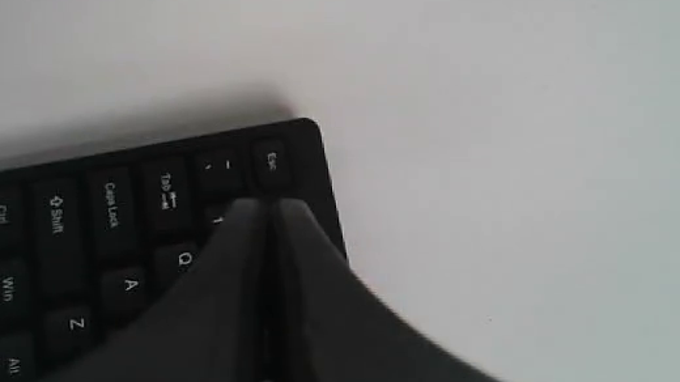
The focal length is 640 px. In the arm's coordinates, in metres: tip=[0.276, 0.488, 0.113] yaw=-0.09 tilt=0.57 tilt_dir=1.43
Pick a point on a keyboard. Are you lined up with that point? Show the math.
Keyboard: pixel (56, 251)
Going straight down, the gripper lands at: (245, 259)
Error right in the picture ≈ -0.064 m
Error up in the picture ≈ 0.002 m
Picture right, in the arm's axes = (cos(yaw), sin(yaw)) = (cos(-0.09), sin(-0.09)) = (0.996, -0.090)
Picture up, in the arm's axes = (-sin(yaw), cos(yaw)) = (0.090, 0.996)
Move = error right × picture right + error up × picture up = -0.064 × (0.996, -0.090) + 0.002 × (0.090, 0.996) = (-0.064, 0.008) m
Goal = tip + move = (0.276, 0.488) + (-0.064, 0.008) = (0.212, 0.496) m
Distance to move = √((-0.064)² + 0.008²) = 0.064 m
Lined up (within 0.02 m)? 0.064 ≥ 0.02, so no
